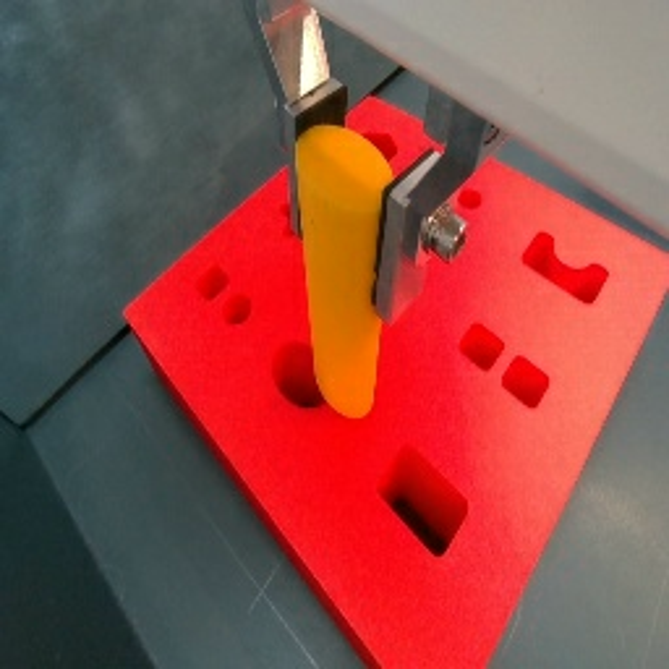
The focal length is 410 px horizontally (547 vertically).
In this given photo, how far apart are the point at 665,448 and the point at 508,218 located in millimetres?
132

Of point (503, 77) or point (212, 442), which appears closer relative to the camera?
point (503, 77)

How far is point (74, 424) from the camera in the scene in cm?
27.1

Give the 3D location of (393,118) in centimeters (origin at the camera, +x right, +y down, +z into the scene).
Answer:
(5.2, -12.7, 31.6)

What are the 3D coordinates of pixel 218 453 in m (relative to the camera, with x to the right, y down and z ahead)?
(-0.059, 0.048, 0.224)

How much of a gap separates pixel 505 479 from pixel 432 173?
0.383ft

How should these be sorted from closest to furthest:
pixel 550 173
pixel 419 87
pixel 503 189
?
1. pixel 503 189
2. pixel 550 173
3. pixel 419 87

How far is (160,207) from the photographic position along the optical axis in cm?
31.4

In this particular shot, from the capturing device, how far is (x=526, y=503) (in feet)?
0.570

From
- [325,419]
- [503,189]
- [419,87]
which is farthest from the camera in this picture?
[419,87]

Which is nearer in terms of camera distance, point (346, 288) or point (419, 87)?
point (346, 288)

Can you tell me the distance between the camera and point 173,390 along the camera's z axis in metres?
0.238

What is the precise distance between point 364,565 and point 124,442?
6.84 inches

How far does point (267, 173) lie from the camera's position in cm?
36.1

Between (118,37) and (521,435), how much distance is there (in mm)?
335

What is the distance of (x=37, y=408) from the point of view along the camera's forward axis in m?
0.272

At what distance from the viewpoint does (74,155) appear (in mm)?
284

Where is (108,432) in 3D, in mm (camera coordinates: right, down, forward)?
(-143, 47, 266)

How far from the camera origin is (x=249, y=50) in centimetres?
35.2

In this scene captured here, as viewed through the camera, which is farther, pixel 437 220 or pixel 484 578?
pixel 484 578

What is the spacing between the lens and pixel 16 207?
0.267 m

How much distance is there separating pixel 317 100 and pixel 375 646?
14.9 cm
